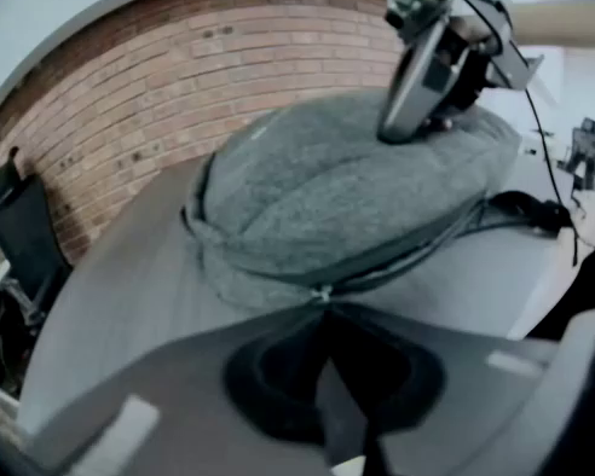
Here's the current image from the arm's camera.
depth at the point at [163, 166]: 614 millimetres
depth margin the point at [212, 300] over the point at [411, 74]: 72 millimetres
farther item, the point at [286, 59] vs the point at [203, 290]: the point at [286, 59]
